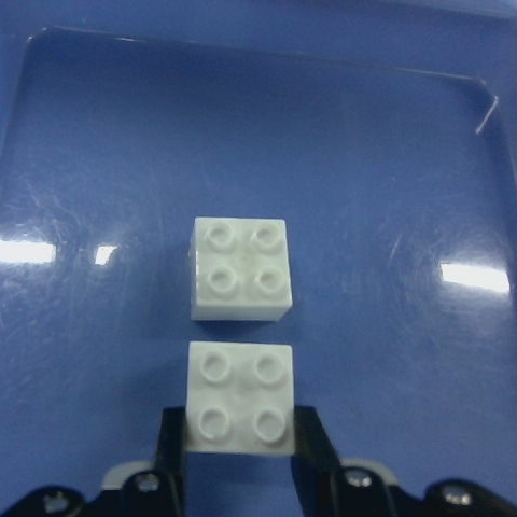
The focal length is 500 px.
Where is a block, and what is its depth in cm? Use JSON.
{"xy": [238, 408], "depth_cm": 14.7}
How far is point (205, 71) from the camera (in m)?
0.224
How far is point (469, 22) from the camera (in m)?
0.219
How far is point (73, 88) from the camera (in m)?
0.213
